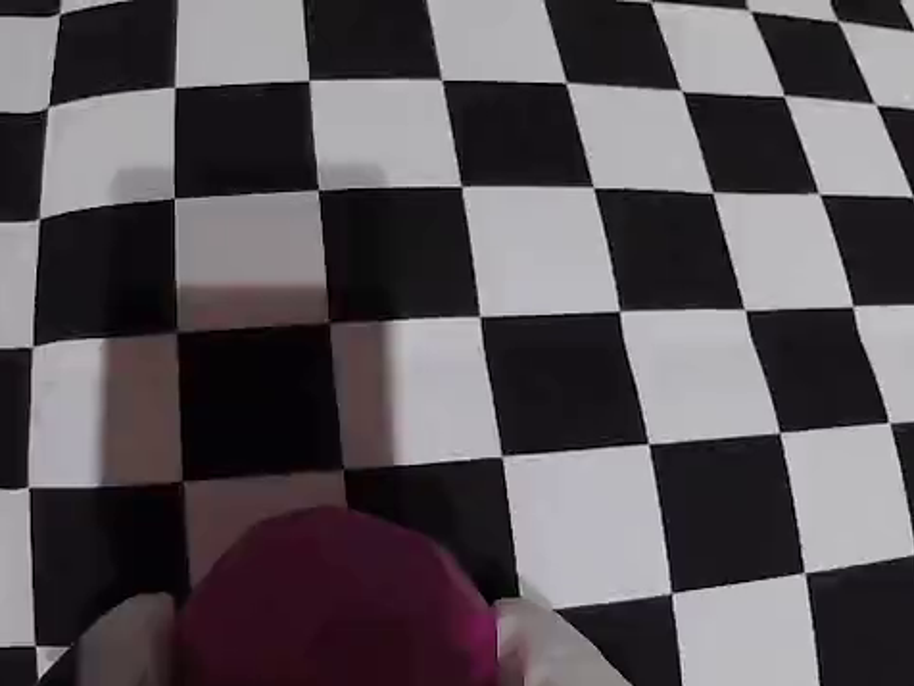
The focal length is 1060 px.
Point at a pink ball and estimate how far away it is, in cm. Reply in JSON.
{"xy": [336, 642], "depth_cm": 10.7}
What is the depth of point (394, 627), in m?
0.11
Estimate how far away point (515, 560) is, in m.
0.13
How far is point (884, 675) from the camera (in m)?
0.13
